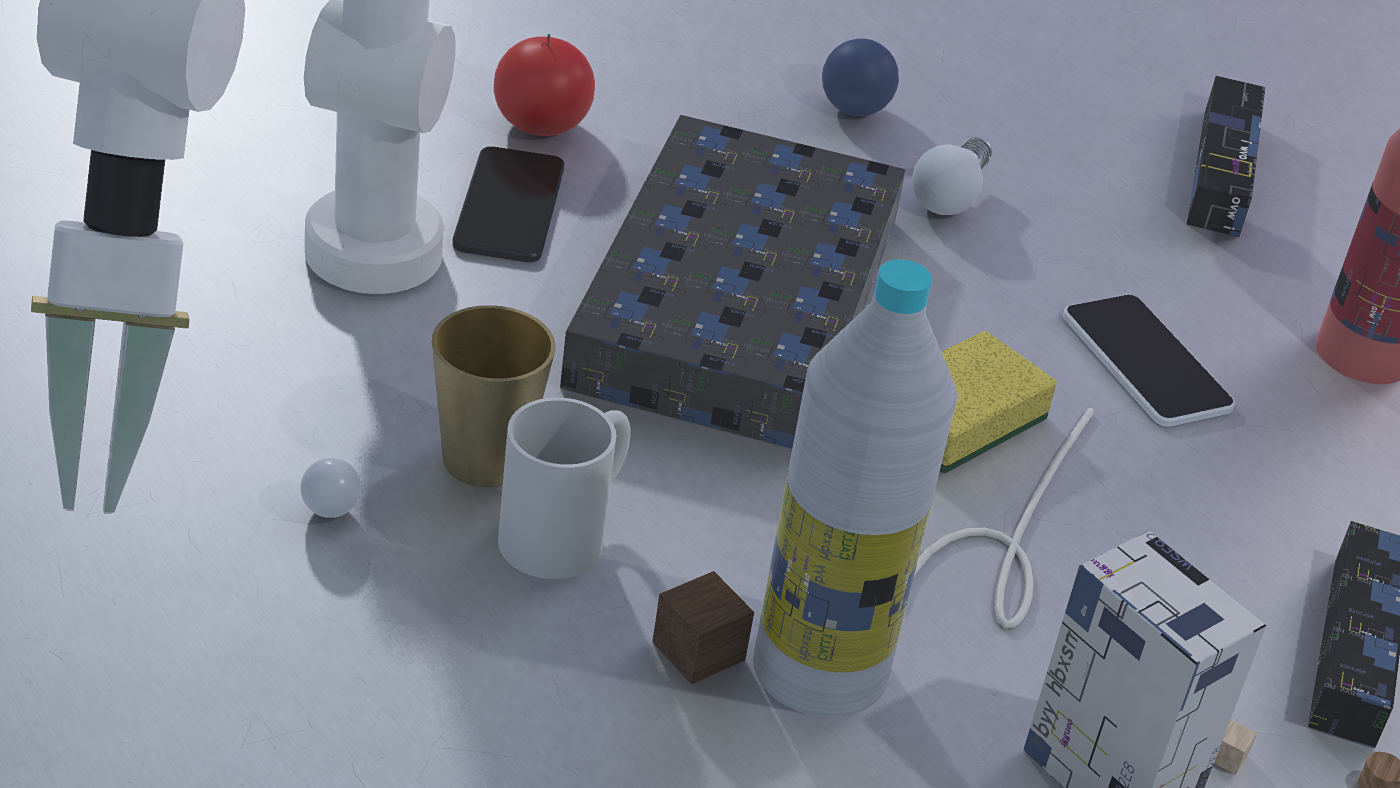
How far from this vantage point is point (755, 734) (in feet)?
4.663

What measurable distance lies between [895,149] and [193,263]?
0.610 meters

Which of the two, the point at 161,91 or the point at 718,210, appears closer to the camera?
the point at 161,91

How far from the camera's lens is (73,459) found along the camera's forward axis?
1297mm

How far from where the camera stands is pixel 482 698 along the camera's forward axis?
1.417 meters

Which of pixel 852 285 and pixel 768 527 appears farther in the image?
pixel 852 285

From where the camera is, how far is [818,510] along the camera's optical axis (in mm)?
1345

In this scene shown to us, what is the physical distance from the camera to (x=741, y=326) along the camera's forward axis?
1658 millimetres

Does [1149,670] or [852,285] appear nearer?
[1149,670]

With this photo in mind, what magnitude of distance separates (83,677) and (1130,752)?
629 mm

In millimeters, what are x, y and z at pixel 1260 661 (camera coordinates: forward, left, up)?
(1527, -372, -178)

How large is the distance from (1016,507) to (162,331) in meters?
0.631

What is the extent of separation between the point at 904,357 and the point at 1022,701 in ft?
0.979

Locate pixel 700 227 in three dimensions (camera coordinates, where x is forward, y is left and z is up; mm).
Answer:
(1749, 0, 127)

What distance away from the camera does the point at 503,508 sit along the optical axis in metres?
1.500

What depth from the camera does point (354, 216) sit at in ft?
5.590

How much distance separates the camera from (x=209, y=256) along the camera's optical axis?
1.736 meters
